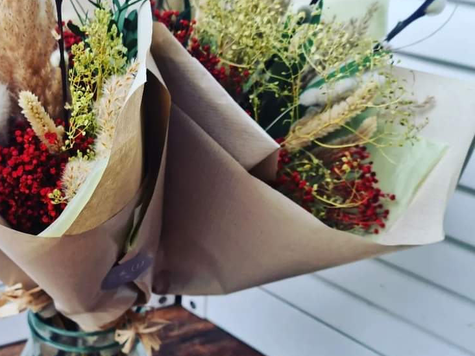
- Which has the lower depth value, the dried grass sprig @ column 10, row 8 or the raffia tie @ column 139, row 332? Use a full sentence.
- Checking the dried grass sprig @ column 10, row 8 against the raffia tie @ column 139, row 332, the one with less depth is the dried grass sprig.
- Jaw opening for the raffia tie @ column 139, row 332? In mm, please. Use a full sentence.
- To grasp the raffia tie @ column 139, row 332, the gripper must open about 41 mm.
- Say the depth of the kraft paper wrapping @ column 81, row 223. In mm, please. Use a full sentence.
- From the lens, the kraft paper wrapping @ column 81, row 223 is about 734 mm away.
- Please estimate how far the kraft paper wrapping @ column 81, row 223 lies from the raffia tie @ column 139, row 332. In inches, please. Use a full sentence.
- The straight-line distance between the kraft paper wrapping @ column 81, row 223 and the raffia tie @ column 139, row 332 is 7.8 in.
